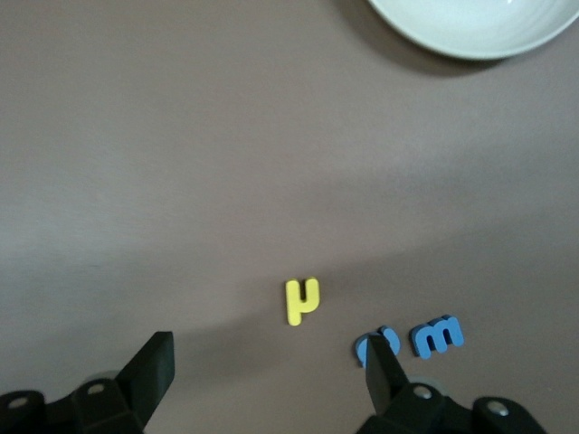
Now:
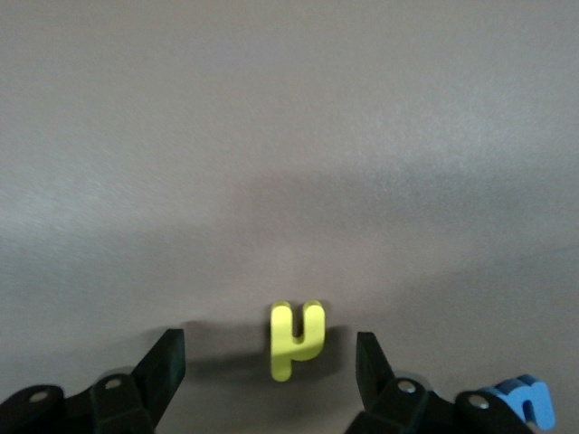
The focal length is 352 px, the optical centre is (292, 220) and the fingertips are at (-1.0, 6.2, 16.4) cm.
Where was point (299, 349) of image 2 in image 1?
[305, 306]
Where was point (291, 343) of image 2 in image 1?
[299, 302]
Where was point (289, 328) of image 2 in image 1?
[297, 293]
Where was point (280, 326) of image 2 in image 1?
[291, 292]
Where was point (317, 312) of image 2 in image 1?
[314, 283]
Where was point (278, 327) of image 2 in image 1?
[290, 293]
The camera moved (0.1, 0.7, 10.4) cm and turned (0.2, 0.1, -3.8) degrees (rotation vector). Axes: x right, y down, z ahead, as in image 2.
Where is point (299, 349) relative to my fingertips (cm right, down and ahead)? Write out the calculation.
In image 1: (305, 306)
Lens distortion: small
With the camera's turn undone = (305, 306) rotated by (-0.2, -0.1, 3.8) degrees = (299, 308)
Shift in y = 308 - 349 = -41 px
Pixels from centre = 308 - 220 = 88 px
Depth = (focal length · move down - pixels from centre · move ahead) / shift = (352 · 0.7 - 88 · 10.4) / (-41) = (246.4 - 915.2) / (-41) = -668.8 / (-41) = 16.3 cm
Right of the camera = (x - centre x) · depth / focal length = (299 - 292) · 16.3 / 352 = 0.3 cm
Down from the camera = (y - centre y) · depth / focal length = (349 - 220) · 16.3 / 352 = 6.0 cm
From the fingertips = (right, down, depth) - fingertips = (0.3, 6.0, 16.3) - (-1.0, 6.2, 16.4) = (1.3, -0.2, -0.1) cm
Would closing now pinch that exact spot? yes
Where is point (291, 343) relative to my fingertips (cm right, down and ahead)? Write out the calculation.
In image 1: (299, 302)
Lens distortion: small
With the camera's turn undone = (299, 302) rotated by (-0.2, -0.1, 3.8) degrees = (293, 304)
Shift in y = 304 - 343 = -39 px
Pixels from centre = 304 - 220 = 84 px
Depth = (focal length · move down - pixels from centre · move ahead) / shift = (352 · 0.7 - 84 · 10.4) / (-39) = (246.4 - 873.6) / (-39) = -627.2 / (-39) = 16.1 cm
Right of the camera = (x - centre x) · depth / focal length = (291 - 292) · 16.1 / 352 = 0.0 cm
Down from the camera = (y - centre y) · depth / focal length = (343 - 220) · 16.1 / 352 = 5.6 cm
From the fingertips = (right, down, depth) - fingertips = (0.0, 5.6, 16.1) - (-1.0, 6.2, 16.4) = (1.0, -0.6, -0.3) cm
Would closing now pinch that exact spot? yes
